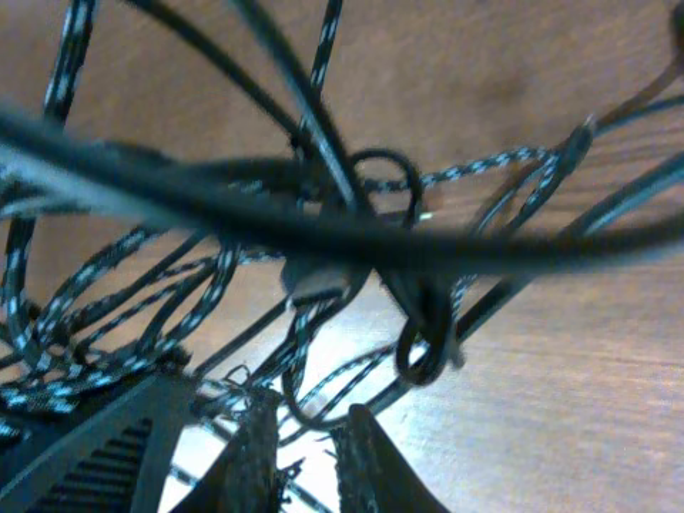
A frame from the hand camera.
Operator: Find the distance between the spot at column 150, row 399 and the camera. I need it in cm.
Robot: around 12.5 centimetres
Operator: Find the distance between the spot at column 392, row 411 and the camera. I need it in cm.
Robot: around 30.5 centimetres
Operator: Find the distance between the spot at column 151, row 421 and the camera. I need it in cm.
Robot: around 12.9 centimetres
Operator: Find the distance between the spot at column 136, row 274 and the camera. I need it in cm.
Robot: around 43.2 centimetres
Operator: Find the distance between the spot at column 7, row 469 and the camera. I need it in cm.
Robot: around 11.6 centimetres
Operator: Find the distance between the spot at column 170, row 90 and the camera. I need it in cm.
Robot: around 35.7 centimetres
